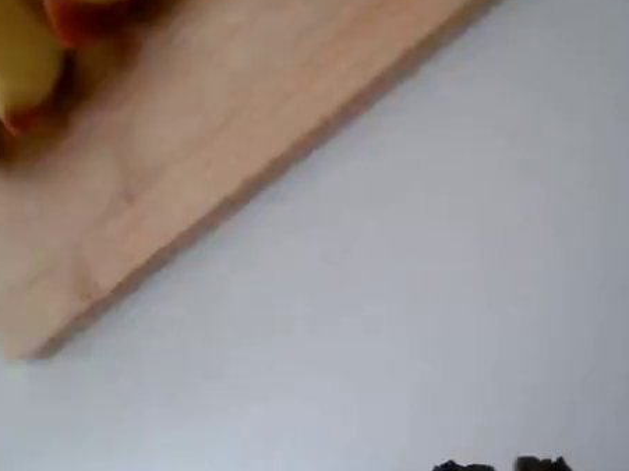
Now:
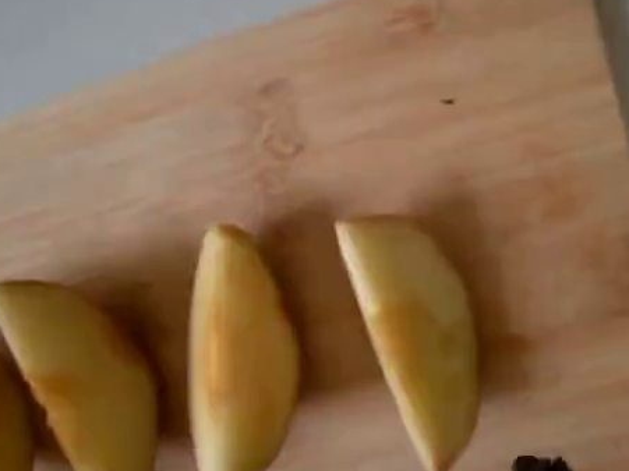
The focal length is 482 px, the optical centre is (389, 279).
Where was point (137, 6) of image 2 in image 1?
out of view
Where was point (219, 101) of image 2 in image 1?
out of view
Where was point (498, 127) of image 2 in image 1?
out of view
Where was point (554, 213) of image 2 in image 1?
out of view
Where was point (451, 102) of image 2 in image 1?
out of view
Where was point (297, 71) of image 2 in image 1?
out of view
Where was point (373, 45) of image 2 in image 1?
out of view
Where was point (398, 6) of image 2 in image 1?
out of view
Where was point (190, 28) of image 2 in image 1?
out of view
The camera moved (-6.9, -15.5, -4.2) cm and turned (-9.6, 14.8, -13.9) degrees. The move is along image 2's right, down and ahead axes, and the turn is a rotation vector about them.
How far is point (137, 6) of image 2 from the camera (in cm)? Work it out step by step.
Same point in image 1: out of view, so can't triangulate
Estimated depth ≈ 17.8 cm
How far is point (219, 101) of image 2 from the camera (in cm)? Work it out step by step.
Same point in image 1: out of view, so can't triangulate
Estimated depth ≈ 17.5 cm
